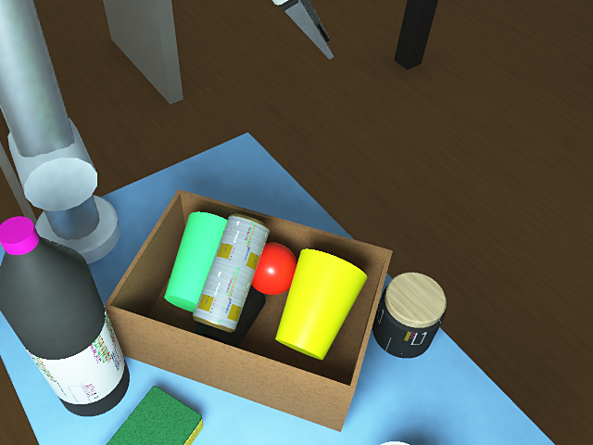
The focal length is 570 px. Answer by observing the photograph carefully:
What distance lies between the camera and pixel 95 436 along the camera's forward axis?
0.67 meters

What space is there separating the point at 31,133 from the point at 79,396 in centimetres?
31.0

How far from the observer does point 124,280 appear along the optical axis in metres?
0.67

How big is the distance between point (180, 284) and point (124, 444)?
19.0 cm

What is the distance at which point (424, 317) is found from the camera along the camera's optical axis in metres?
0.69

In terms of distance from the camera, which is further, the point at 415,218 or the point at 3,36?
the point at 415,218

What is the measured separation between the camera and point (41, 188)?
698mm

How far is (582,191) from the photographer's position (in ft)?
6.77

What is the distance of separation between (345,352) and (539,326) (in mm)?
1148

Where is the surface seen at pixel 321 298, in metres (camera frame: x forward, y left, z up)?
(0.652, -0.029, -0.087)

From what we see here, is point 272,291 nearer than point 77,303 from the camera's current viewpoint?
No

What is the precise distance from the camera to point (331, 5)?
9.161 feet

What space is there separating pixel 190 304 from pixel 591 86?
7.779 ft

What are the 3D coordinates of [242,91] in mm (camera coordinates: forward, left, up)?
(2324, 223, 540)

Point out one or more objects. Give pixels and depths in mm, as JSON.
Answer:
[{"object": "can", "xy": [232, 273], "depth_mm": 649}, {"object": "jar", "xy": [409, 314], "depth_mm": 695}, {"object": "cup", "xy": [194, 259], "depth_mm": 686}]

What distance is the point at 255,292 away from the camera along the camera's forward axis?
2.402ft

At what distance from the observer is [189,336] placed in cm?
63.1

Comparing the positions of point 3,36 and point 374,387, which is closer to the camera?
point 3,36
